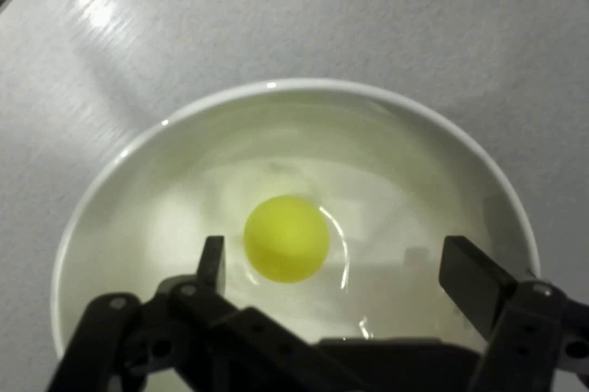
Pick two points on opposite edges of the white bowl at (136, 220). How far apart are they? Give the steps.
Actual span ≈ 14.8 cm
Opposite edges: (71, 218), (523, 212)
Span in the image = √((523 − 71)² + (218 − 212)²) = 452 px
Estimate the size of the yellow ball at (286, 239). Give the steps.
Actual span ≈ 4.0 cm
Opposite edges: (286, 195), (286, 282)
Span in the image = 282 − 195 = 87 px
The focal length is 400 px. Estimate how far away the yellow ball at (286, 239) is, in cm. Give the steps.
Depth = focal length × actual span ÷ span in the image = 400 × 4.0 ÷ 87 = 18.4 cm
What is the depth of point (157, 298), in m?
0.120
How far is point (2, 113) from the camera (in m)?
0.197
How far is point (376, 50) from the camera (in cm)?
19.3
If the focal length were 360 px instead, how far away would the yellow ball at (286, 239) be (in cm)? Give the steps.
Depth = focal length × actual span ÷ span in the image = 360 × 4.0 ÷ 87 = 16.6 cm
